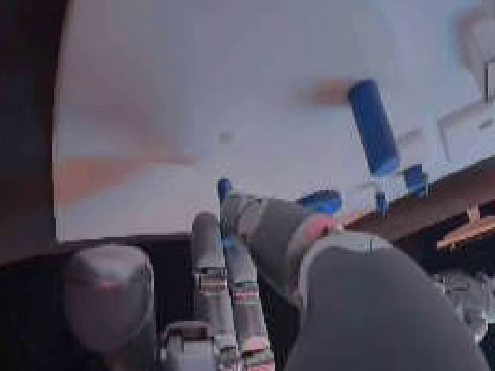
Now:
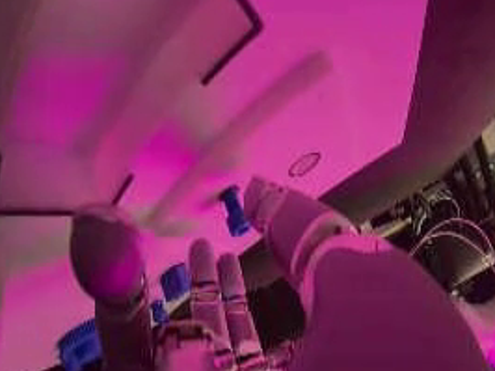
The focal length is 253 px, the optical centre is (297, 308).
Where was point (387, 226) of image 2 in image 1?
[494, 218]
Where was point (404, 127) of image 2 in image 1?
out of view
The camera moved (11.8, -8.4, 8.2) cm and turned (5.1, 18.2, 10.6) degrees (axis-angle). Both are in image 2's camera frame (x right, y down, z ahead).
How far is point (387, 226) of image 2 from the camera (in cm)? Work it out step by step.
In image 1: (494, 218)
Lens distortion: too large to triangulate
Estimated depth ≈ 151.7 cm
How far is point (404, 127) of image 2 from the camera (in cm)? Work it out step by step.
In image 1: out of view, so can't triangulate
Estimated depth ≈ 18.7 cm
